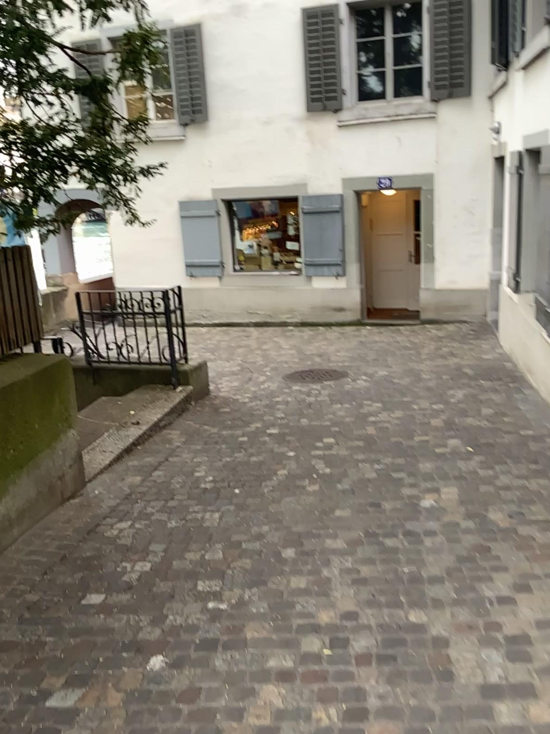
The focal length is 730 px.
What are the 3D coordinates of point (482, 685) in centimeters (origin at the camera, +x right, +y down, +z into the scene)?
(70, 107, 247)

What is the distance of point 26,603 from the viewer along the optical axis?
3365 millimetres

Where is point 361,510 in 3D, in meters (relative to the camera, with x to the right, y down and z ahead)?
(0.49, 0.80, 4.13)

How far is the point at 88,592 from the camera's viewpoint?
11.2 ft

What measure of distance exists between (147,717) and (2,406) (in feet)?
6.51

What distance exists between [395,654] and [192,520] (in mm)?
1759

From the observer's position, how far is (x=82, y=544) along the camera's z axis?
395 centimetres

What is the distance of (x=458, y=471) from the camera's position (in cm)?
452

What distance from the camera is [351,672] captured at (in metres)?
2.62

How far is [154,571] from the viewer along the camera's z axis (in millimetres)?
3573

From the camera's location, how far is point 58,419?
4563 mm

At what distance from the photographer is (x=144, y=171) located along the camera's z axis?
4235 millimetres

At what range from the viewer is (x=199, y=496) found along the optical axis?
181 inches

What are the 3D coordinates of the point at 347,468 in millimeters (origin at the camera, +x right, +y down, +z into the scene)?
(484, 673, 4871)

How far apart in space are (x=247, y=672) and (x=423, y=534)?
1356 mm
